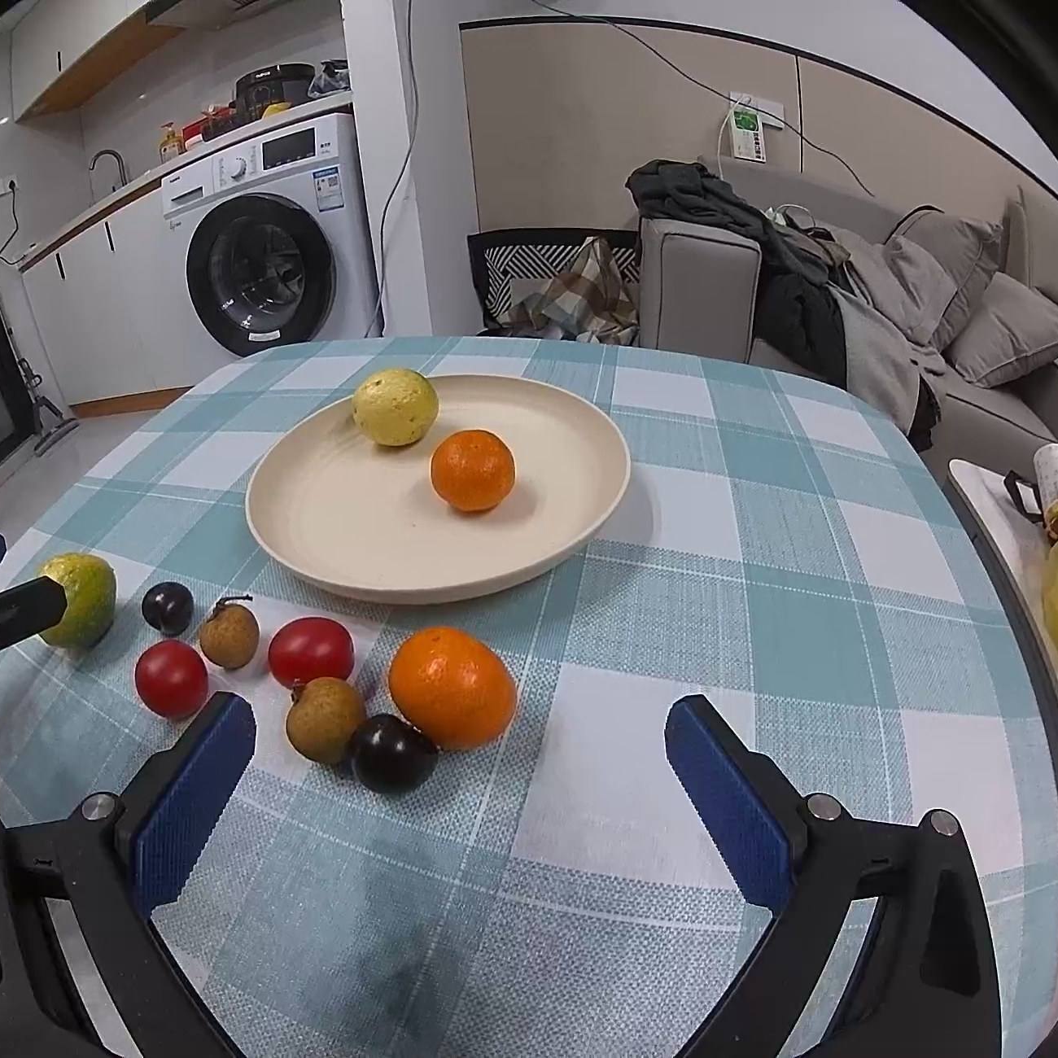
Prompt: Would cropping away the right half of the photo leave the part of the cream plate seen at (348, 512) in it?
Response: Yes

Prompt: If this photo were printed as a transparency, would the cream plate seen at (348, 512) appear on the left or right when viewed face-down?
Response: Right

